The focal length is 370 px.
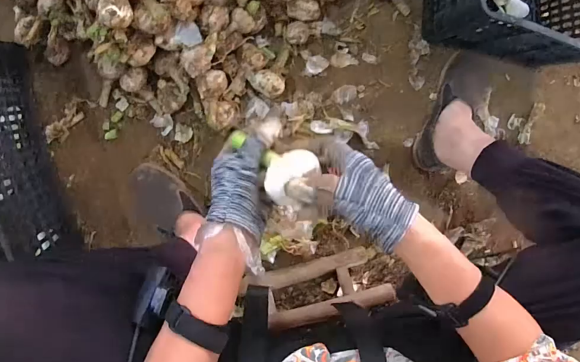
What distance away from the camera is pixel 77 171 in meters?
0.624

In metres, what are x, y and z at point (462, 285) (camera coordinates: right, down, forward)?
(0.163, 0.099, 0.308)

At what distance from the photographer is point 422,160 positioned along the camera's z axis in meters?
0.637

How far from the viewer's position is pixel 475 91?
0.640 metres

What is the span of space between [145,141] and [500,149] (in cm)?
60.4

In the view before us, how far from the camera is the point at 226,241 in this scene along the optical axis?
0.335m

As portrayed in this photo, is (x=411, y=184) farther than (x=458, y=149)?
Yes

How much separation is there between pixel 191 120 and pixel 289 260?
0.311m

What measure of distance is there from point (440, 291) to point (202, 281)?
228 mm

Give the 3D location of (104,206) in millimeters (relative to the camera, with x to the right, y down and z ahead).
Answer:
(-356, 48, 634)

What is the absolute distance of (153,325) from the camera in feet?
1.069

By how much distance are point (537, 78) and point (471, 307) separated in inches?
24.19

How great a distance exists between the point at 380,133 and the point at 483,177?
8.27 inches

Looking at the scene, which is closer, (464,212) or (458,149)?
(458,149)

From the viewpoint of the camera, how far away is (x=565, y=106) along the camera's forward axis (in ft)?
2.157

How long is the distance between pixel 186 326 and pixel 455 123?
0.506 m

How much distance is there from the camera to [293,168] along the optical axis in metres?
0.351

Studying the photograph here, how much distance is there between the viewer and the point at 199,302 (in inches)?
12.83

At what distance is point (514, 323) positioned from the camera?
298 mm

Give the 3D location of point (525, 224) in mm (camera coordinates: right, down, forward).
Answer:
(319, 59, 417)
